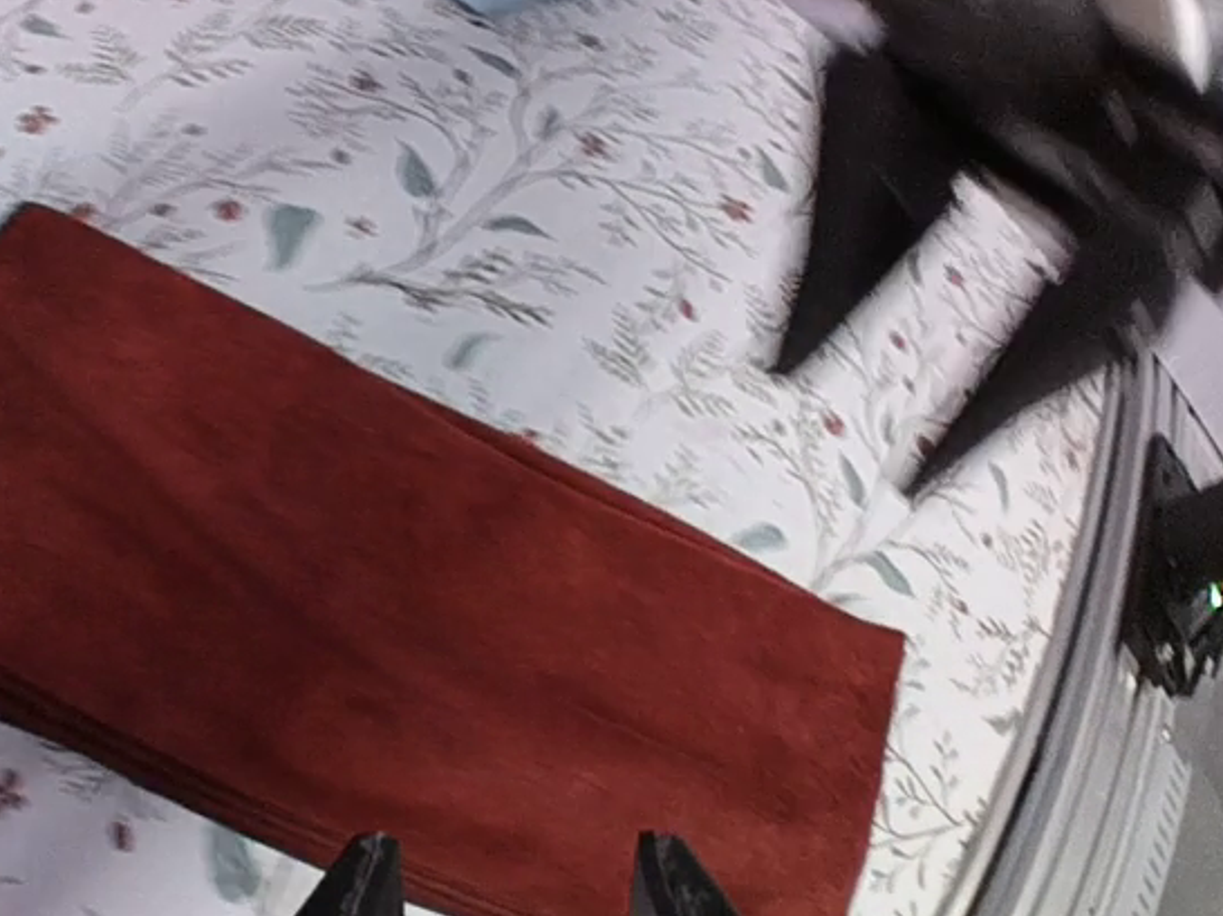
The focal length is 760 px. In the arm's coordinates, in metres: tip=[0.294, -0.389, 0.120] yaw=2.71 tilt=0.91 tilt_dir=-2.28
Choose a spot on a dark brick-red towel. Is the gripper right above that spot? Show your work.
Dark brick-red towel: pixel (330, 612)
Going straight down, the gripper lands at: (382, 831)
Offset right in the picture ~ -0.018 m
Offset up in the picture ~ 0.060 m
Picture right, in the arm's axes = (cos(yaw), sin(yaw)) = (cos(2.71), sin(2.71)) = (-0.908, 0.418)
Picture up, in the arm's axes = (-sin(yaw), cos(yaw)) = (-0.418, -0.908)
Move = offset right * picture right + offset up * picture up = -0.018 * (-0.908, 0.418) + 0.060 * (-0.418, -0.908) = (-0.009, -0.062) m
New position = tip + move = (0.294, -0.389) + (-0.009, -0.062) = (0.285, -0.451) m
Length of the move = sqrt((-0.009)**2 + (-0.062)**2) = 0.063 m
Lined up (within 0.02 m)? 0.063 >= 0.02, so no
